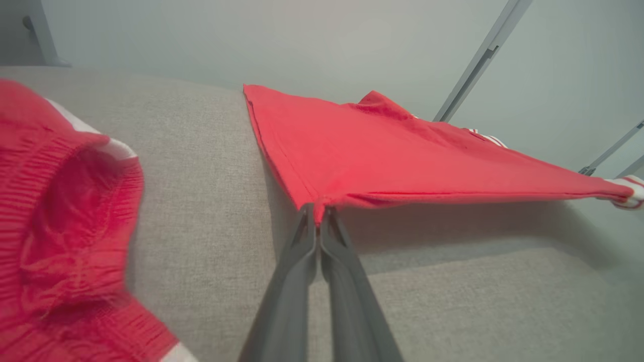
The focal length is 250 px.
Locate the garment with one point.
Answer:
[402,156]

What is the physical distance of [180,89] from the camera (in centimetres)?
26.2

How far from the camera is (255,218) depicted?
165mm

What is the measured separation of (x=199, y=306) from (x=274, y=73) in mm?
529

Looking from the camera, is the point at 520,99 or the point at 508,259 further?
the point at 520,99

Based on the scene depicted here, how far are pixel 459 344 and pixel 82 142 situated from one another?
0.234 m

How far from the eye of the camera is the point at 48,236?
0.101 m

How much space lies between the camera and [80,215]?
4.77 inches

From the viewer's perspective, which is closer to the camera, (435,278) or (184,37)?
(435,278)

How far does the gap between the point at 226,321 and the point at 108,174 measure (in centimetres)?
11.1

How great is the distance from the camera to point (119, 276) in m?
0.099

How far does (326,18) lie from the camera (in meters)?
0.500

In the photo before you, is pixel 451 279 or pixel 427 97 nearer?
pixel 451 279

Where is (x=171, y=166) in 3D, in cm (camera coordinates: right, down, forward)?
(-10.5, -0.6, 17.8)

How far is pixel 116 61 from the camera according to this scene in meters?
0.478

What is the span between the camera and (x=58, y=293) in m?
0.086

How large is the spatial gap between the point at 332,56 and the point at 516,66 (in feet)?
1.856

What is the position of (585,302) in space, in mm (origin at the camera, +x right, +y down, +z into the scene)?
(229, 110, 197)
